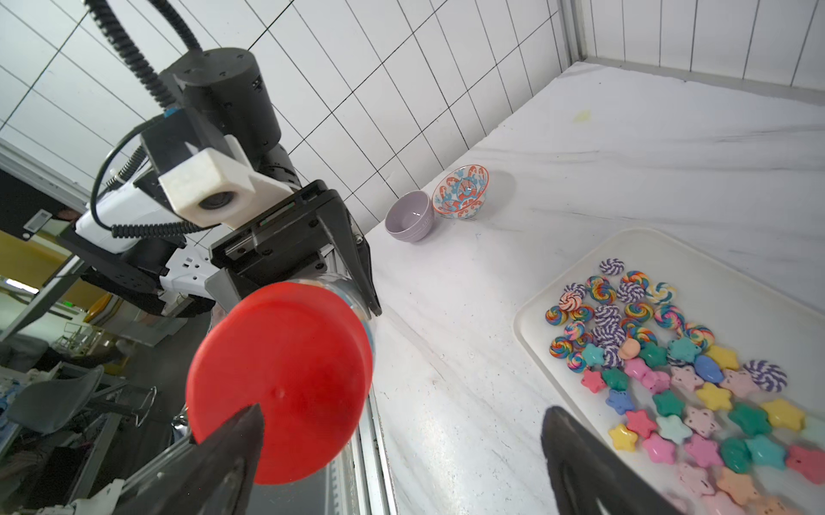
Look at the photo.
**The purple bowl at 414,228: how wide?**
0.110 m

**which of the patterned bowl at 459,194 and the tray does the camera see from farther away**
the patterned bowl

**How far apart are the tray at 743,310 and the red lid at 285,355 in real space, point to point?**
0.437 m

